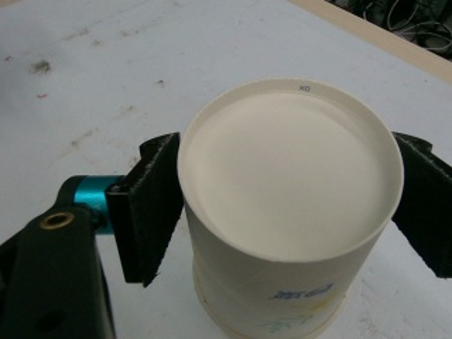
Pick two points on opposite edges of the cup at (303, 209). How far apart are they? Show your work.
Actual size ≈ 5.5 cm
Edge pixels: (185, 209), (394, 209)
Size in pixels = 394 − 185 = 209 px
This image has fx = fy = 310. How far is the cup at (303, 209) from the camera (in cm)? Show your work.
Depth = focal length × actual size / size in pixels = 310 × 5.5 / 209 = 8.2 cm
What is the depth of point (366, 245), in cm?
7.7
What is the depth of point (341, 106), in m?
0.10
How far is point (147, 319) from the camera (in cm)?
22.6
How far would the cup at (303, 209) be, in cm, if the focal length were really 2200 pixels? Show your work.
Depth = focal length × actual size / size in pixels = 2200 × 5.5 / 209 = 57.9 cm
